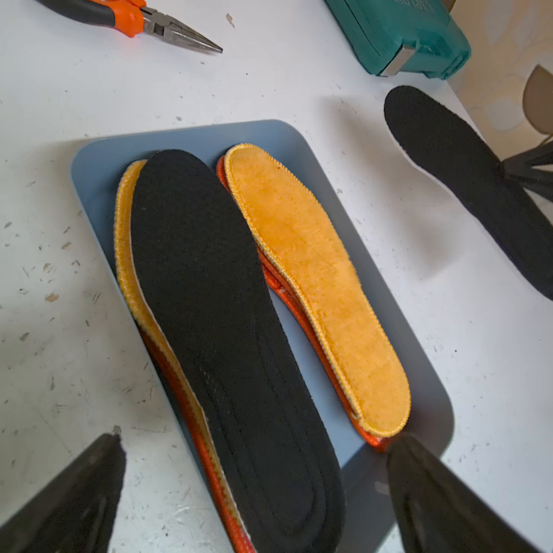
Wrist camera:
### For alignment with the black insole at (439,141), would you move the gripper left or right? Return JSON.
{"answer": "right"}

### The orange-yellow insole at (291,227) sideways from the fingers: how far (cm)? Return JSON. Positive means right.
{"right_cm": 2.6}

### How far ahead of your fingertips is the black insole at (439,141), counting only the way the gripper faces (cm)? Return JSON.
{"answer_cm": 26.4}

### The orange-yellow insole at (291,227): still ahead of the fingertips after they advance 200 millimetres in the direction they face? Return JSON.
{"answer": false}

